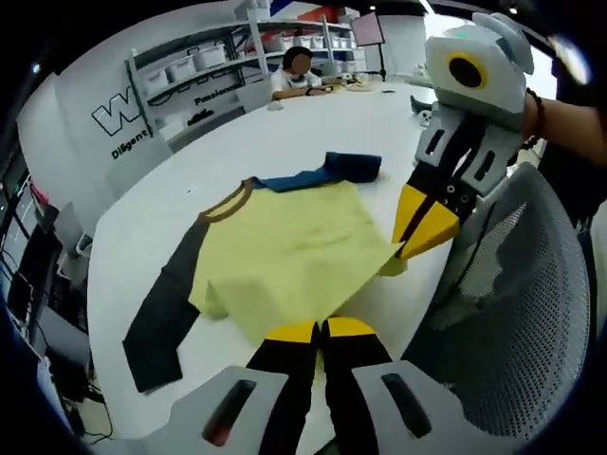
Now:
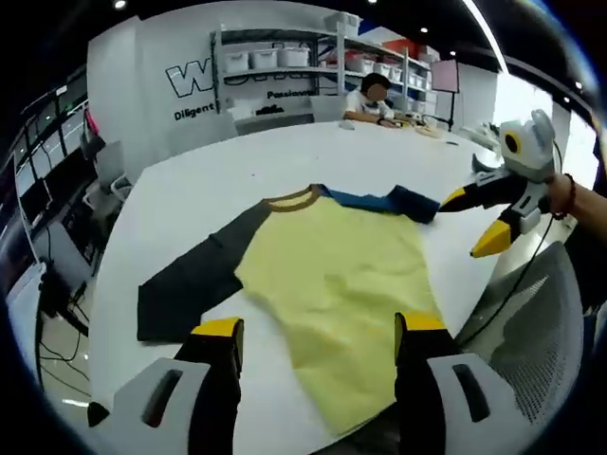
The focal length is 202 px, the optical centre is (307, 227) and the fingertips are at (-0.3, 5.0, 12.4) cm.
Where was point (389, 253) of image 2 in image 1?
[332, 223]
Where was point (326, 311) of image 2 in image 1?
[282, 304]
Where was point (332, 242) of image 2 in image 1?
[273, 234]
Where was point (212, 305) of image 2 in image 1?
[182, 337]
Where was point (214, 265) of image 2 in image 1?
[174, 297]
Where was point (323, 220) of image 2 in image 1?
[261, 213]
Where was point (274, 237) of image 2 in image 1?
[218, 248]
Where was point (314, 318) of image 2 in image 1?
[272, 315]
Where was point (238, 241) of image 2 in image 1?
[186, 266]
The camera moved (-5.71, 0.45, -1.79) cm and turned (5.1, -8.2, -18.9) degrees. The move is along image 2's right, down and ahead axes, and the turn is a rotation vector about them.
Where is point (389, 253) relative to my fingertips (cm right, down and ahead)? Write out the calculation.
In image 1: (332, 223)
Lens distortion: too large to triangulate
Depth by eye ≈ 30.9 cm
Right of the camera ≈ 13.3 cm
Down from the camera ≈ 4.3 cm
Offset = (right, down, depth) - fingertips = (13.3, 4.3, 30.9) - (-0.3, 5.0, 12.4) = (13.6, -0.7, 18.5) cm
Would closing now pinch that exact spot? no
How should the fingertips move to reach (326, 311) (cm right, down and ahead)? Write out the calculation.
In image 1: (282, 304)
Lens distortion: too large to triangulate
Depth by eye ≈ 23.7 cm
Right of the camera ≈ 2.4 cm
Down from the camera ≈ 10.6 cm
Offset = (right, down, depth) - fingertips = (2.4, 10.6, 23.7) - (-0.3, 5.0, 12.4) = (2.7, 5.6, 11.3) cm
Would closing now pinch that exact spot? no
